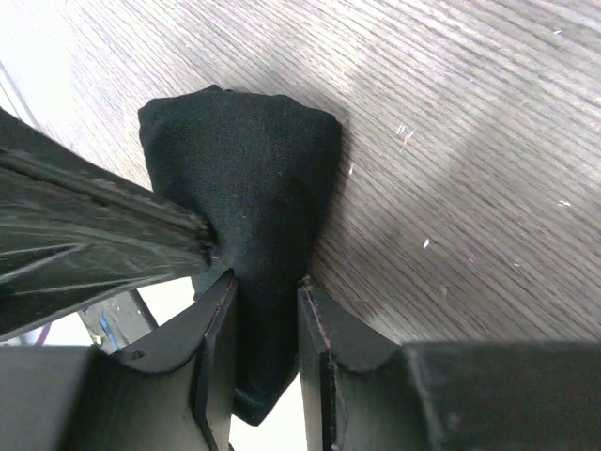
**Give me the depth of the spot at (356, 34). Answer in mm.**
about 128 millimeters

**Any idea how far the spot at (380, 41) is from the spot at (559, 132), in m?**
about 0.055 meters

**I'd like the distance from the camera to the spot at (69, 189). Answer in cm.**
about 10.4 centimeters

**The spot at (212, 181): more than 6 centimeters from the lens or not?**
yes

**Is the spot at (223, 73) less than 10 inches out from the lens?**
yes

